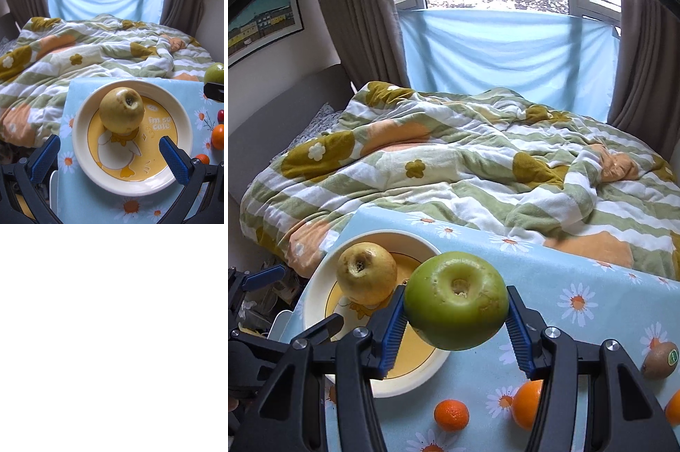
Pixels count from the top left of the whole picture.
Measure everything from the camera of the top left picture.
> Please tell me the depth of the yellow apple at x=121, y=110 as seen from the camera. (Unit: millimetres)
Approximately 154 millimetres
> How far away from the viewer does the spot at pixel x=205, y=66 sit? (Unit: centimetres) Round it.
Approximately 56 centimetres
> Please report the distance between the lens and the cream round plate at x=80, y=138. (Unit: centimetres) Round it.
Approximately 18 centimetres
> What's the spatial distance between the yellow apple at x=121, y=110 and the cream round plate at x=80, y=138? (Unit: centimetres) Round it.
Approximately 8 centimetres
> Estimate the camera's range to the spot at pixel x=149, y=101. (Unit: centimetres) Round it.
Approximately 23 centimetres
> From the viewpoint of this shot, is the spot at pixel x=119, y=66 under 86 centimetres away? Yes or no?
Yes
